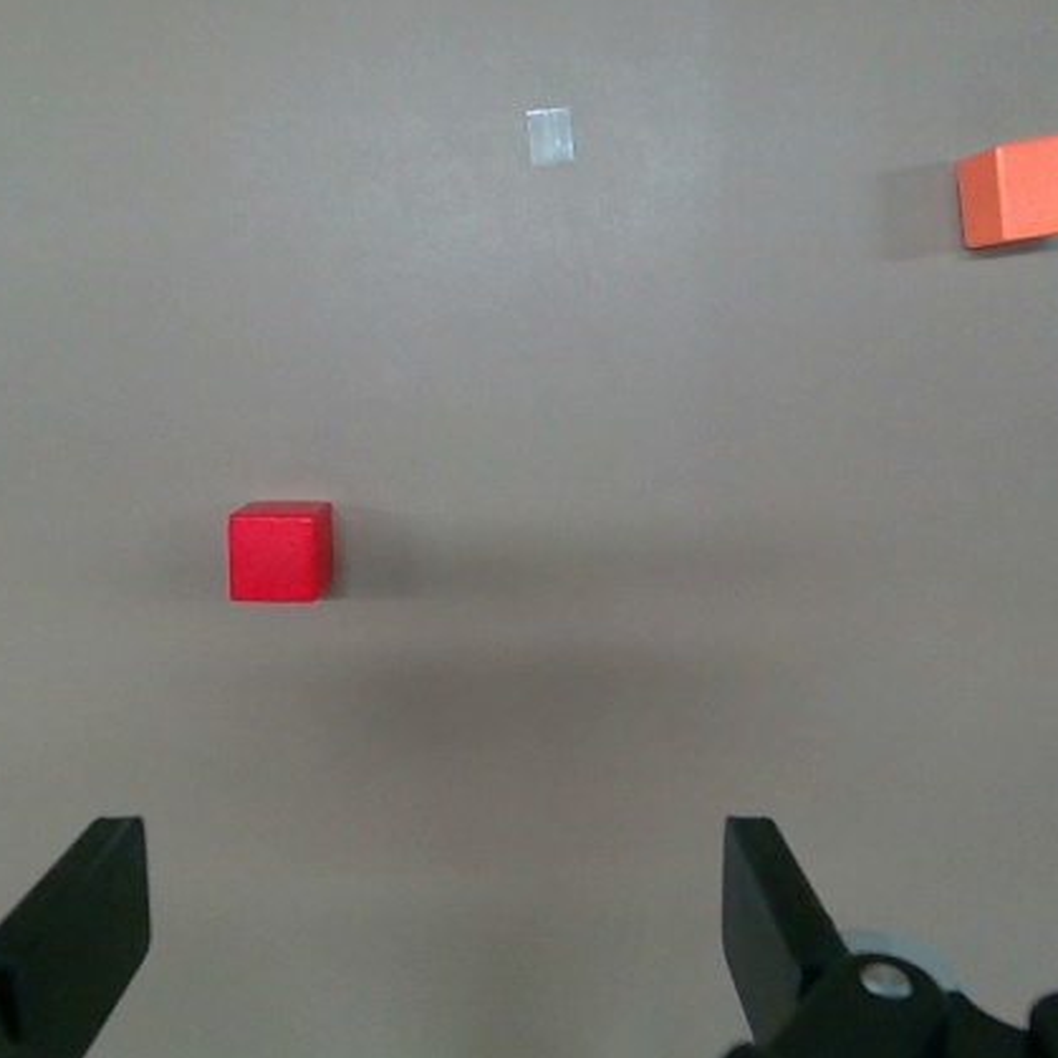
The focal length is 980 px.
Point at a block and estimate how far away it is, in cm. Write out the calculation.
Pixel: (1023, 188)
Endpoints: (1020, 139), (1036, 239)
Span in pixels = sqrt((1036 - 1020)^2 + (239 - 139)^2) = 101 px
Real span: about 5.2 cm
Distance from the camera = focal length * real span / span in pixels = 980 * 5.2 / 101 = 50.5 cm
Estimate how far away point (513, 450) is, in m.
0.573
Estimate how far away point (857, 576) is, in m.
0.578
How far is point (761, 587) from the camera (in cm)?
58.0
